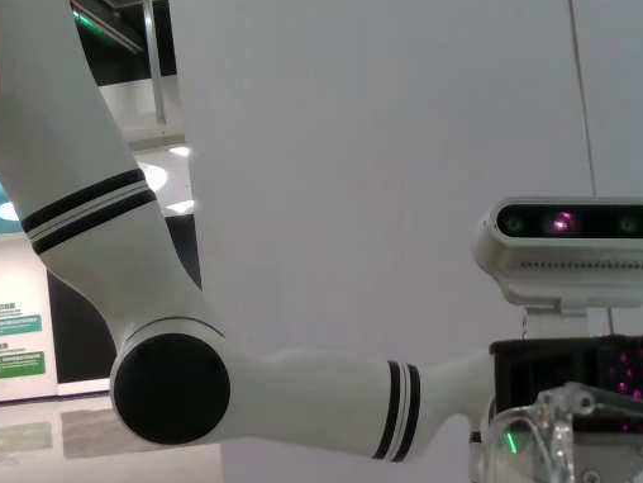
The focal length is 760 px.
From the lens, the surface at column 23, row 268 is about 3972 mm away.
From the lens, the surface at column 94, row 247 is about 395 mm away.
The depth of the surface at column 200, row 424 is 400 mm.
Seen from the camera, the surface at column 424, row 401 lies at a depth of 455 mm.
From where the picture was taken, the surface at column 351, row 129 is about 705 mm away.
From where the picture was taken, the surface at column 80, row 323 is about 4038 mm away.
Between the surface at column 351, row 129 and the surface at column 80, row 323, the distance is 3605 mm.
